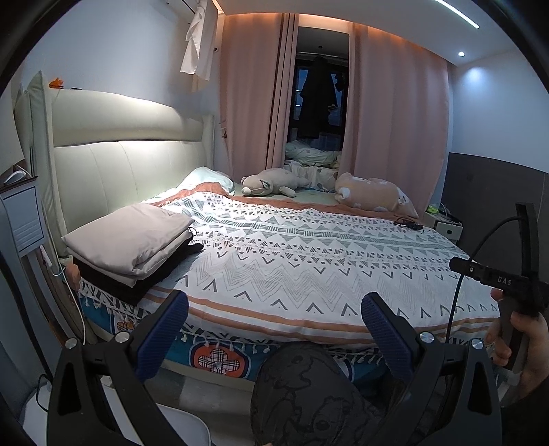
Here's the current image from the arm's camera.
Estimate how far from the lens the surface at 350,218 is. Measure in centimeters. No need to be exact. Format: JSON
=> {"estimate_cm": 110}
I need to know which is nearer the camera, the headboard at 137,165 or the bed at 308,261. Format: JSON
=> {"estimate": "bed"}
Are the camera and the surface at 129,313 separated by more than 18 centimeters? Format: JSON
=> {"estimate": true}
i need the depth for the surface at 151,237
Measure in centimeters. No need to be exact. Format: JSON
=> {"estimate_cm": 46}
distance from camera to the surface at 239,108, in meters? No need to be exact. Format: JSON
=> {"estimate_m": 1.61}
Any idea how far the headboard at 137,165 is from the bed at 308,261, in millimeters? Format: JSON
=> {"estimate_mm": 920}
